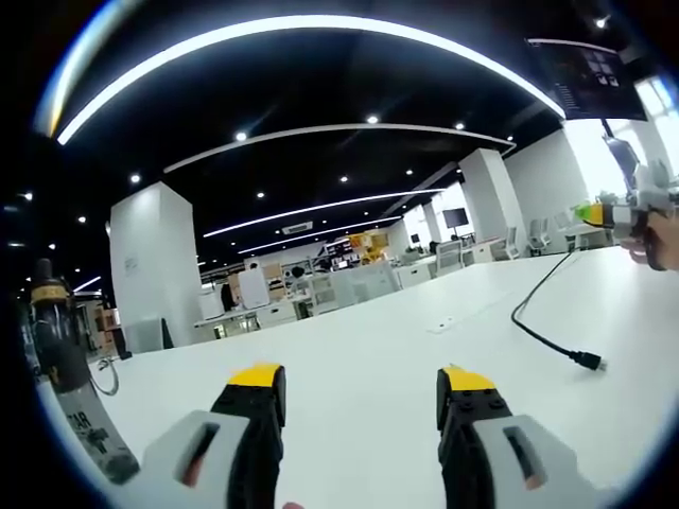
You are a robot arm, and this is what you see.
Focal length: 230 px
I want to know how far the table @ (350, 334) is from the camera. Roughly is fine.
2 ft
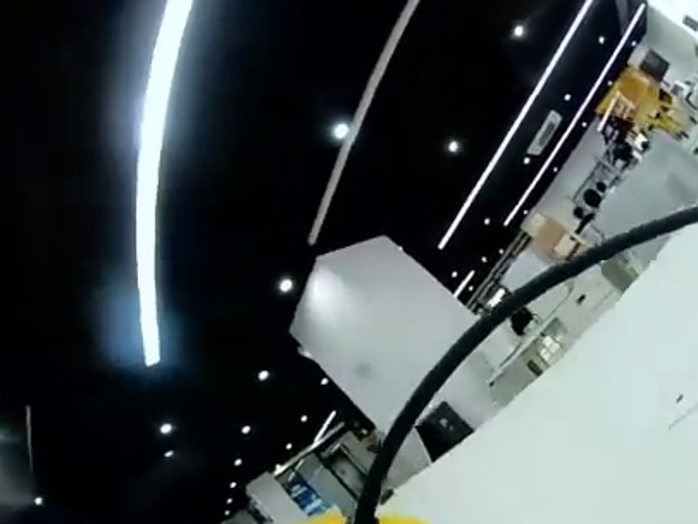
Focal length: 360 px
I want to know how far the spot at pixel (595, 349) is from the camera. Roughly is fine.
2 ft
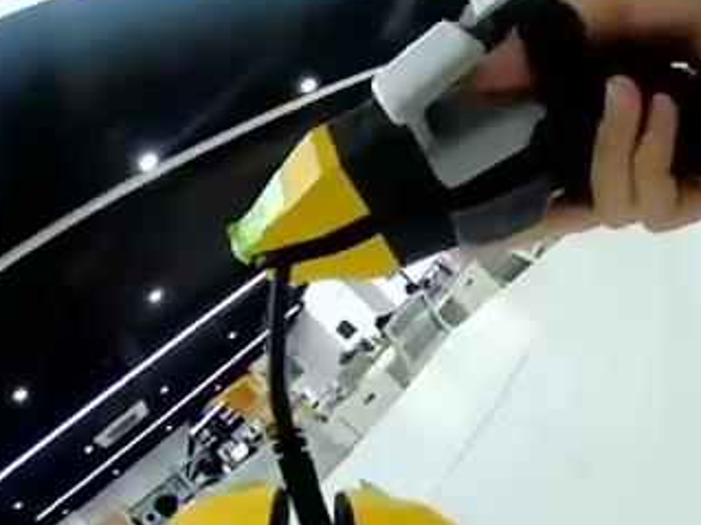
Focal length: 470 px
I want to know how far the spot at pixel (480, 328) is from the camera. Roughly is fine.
3 ft
